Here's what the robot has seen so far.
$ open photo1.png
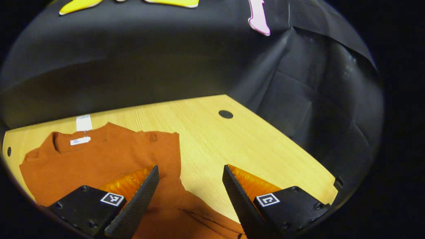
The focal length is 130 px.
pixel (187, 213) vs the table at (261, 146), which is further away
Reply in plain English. That's the table at (261, 146).
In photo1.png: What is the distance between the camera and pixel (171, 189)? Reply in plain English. Roughly 0.199 m.
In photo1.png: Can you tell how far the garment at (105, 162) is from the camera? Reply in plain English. Somewhere near 0.183 m.
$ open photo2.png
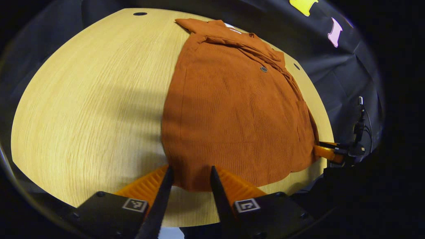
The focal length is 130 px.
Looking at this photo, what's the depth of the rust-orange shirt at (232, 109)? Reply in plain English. 0.211 m.
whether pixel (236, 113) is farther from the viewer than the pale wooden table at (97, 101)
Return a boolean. true
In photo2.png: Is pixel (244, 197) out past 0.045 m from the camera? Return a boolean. true
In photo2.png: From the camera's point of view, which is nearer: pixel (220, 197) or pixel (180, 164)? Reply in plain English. Pixel (220, 197) is the nearer one.
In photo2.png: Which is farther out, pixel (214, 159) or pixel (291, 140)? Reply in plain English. Pixel (291, 140) is deeper.
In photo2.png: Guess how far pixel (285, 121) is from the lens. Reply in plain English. Depth: 0.261 m.
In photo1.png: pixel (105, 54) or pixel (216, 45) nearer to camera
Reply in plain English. Pixel (105, 54), by the look of it.
